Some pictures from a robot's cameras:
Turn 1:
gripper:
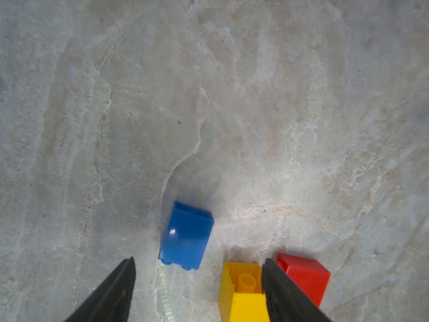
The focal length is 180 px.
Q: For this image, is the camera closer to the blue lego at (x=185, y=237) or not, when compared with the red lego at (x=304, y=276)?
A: yes
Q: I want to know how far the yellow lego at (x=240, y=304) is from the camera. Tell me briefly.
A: Somewhere near 12 cm.
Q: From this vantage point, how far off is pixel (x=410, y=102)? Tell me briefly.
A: Approximately 16 cm.
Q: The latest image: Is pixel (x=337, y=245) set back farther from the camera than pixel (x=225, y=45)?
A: yes
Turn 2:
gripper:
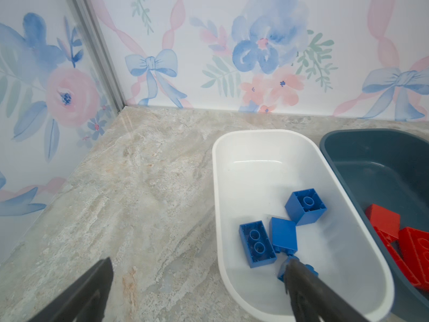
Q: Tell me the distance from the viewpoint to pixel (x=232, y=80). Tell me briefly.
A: Its depth is about 46 cm.
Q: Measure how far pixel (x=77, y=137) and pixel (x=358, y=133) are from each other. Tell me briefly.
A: Around 58 cm.
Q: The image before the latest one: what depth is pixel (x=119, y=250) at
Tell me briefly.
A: Close to 14 cm.
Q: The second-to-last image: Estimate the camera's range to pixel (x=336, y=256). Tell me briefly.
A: 17 cm, roughly.
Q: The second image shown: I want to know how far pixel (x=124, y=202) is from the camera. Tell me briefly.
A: It's 30 cm away.
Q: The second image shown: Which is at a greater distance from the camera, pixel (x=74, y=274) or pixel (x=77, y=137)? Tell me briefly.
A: I think pixel (x=77, y=137).
